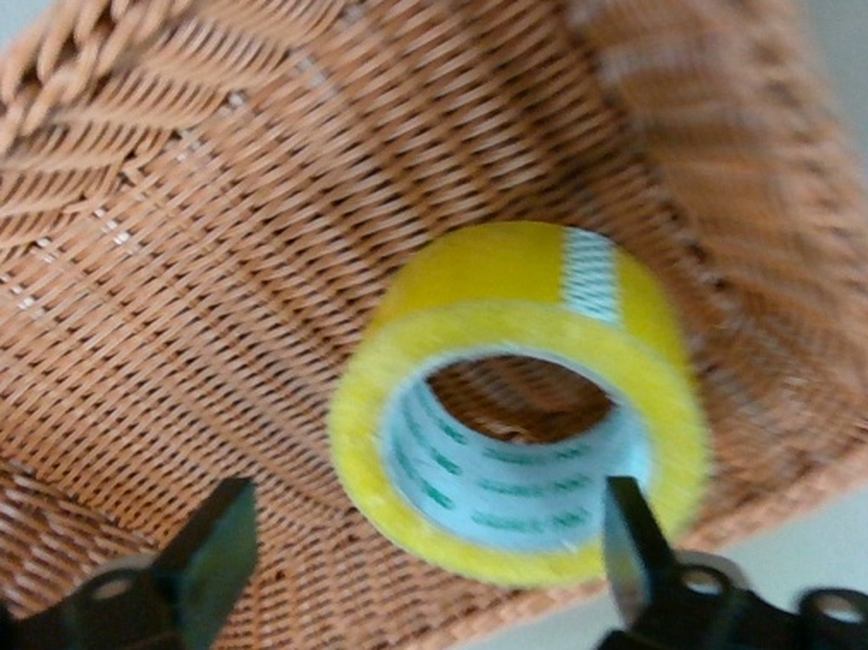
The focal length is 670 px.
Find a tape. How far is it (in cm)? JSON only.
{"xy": [492, 509], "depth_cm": 22.4}
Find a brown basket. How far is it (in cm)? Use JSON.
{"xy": [382, 40], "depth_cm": 18.4}
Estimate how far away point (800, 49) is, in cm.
13.4
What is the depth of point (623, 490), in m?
0.143
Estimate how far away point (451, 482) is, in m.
0.226
